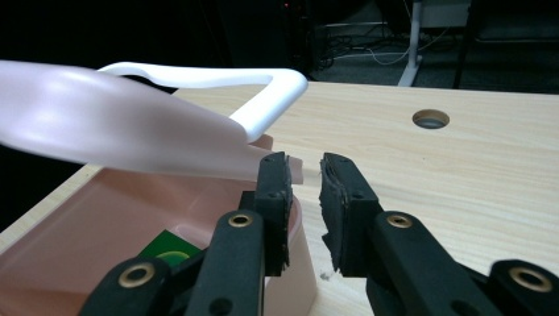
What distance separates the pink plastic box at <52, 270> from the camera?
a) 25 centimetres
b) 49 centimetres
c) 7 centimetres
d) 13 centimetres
a
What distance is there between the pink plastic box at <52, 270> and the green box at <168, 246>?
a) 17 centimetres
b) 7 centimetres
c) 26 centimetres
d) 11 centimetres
d
